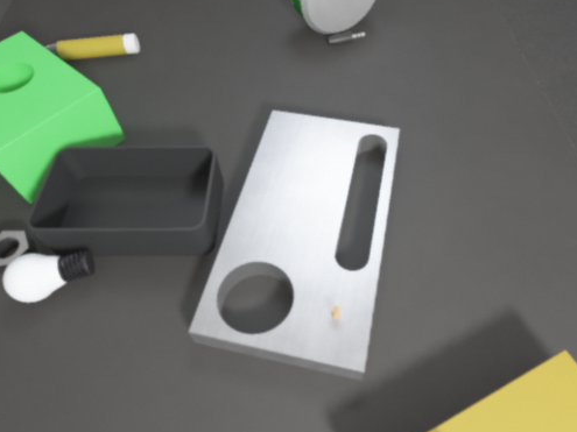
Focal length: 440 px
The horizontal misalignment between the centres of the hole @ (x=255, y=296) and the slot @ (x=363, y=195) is 0.101 m.
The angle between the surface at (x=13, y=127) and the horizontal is 0°.
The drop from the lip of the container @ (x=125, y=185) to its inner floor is 0.032 m.
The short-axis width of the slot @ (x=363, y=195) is 0.023 m.
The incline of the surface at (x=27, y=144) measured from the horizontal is 90°.
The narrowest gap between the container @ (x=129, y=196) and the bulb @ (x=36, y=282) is 0.005 m.
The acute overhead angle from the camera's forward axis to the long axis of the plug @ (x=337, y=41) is 79°.
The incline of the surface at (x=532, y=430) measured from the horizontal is 0°.
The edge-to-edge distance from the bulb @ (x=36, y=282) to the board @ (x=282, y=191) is 0.076 m.
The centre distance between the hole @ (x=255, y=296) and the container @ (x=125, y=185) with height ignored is 0.116 m.
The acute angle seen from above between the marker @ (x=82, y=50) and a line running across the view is 7°.
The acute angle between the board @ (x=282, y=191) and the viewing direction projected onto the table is 18°.
